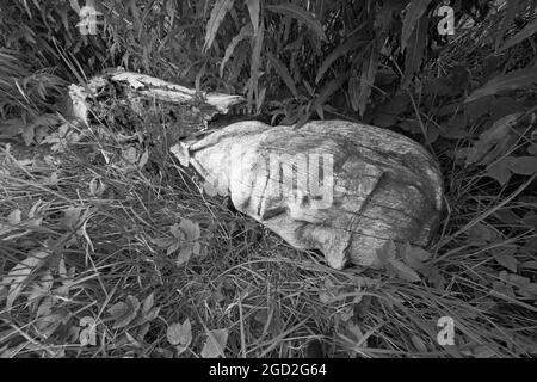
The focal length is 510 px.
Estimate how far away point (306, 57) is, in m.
1.16
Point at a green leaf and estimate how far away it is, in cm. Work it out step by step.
Location: (255, 65)
Edge pixels: (250, 106), (261, 20)
Apparent size = √((261 - 250)² + (106 - 20)²) = 87 px
Actual size ≈ 16.5 cm
Distance = focal length · actual size / apparent size = 510 · 16.5 / 87 = 96.7 cm
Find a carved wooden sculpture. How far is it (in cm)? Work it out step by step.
Location: (303, 172)
Edge pixels: (74, 86), (436, 222)
Apparent size = √((436 - 74)² + (222 - 86)²) = 387 px
Actual size ≈ 77.3 cm
Distance = focal length · actual size / apparent size = 510 · 77.3 / 387 = 101.9 cm
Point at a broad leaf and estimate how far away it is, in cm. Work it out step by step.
Location: (415, 50)
Edge pixels: (405, 87), (425, 16)
Apparent size = √((425 - 405)² + (87 - 16)²) = 74 px
Actual size ≈ 14.0 cm
Distance = focal length · actual size / apparent size = 510 · 14.0 / 74 = 96.5 cm
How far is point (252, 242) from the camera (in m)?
1.10
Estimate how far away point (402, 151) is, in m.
1.06
